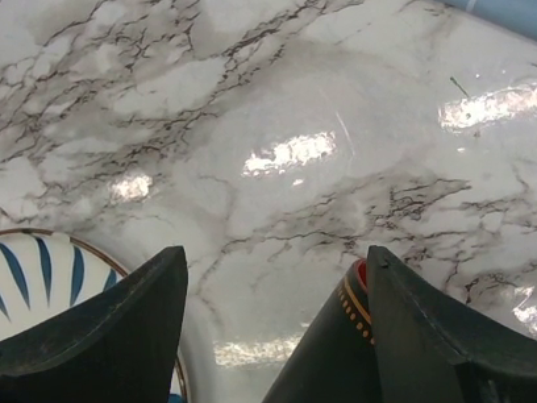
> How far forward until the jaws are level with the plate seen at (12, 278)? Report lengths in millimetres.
The plate seen at (12, 278) is 84 millimetres ahead.
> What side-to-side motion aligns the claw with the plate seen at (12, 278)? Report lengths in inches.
Close to 6.6 inches left.
